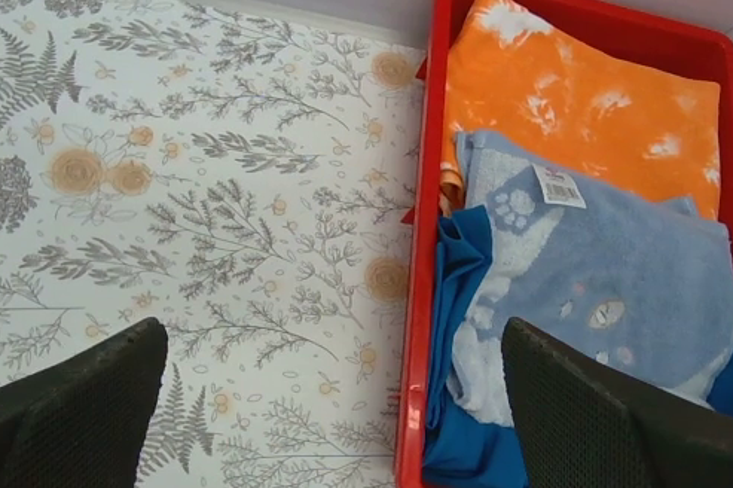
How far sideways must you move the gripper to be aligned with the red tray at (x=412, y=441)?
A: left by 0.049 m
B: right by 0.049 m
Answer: B
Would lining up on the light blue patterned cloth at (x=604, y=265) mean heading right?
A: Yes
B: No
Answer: A
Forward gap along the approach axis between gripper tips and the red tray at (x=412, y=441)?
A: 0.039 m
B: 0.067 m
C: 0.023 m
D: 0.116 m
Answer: B
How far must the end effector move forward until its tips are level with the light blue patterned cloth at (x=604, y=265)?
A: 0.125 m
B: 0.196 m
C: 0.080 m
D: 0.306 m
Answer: B
